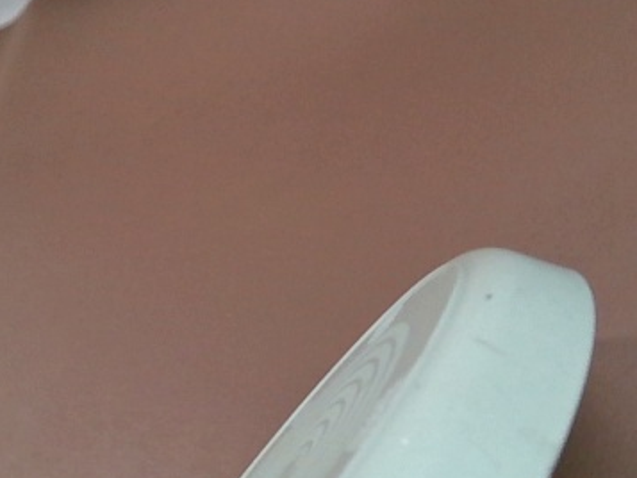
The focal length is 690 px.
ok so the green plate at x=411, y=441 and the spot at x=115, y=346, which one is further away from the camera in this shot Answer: The spot at x=115, y=346
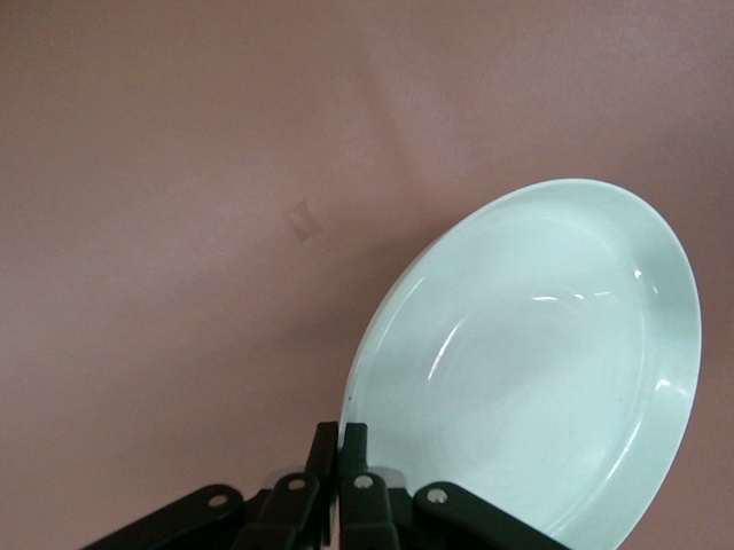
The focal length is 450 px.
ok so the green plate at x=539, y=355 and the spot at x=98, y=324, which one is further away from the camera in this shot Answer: The spot at x=98, y=324
